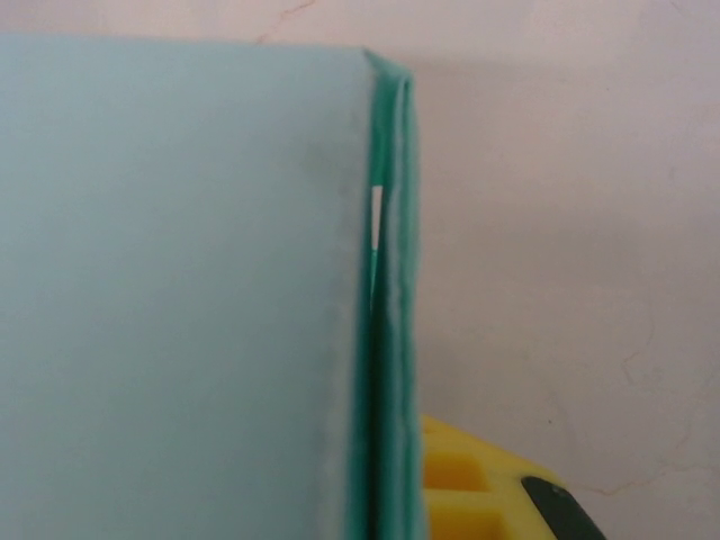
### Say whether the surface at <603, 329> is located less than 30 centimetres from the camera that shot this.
yes

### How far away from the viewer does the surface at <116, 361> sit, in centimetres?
approx. 13.0 centimetres

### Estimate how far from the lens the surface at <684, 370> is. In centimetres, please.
approx. 11.8 centimetres

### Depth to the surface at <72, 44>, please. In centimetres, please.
approx. 16.7 centimetres

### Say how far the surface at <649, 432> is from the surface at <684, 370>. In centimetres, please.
approx. 1.9 centimetres

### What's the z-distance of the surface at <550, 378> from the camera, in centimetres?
approx. 12.1 centimetres

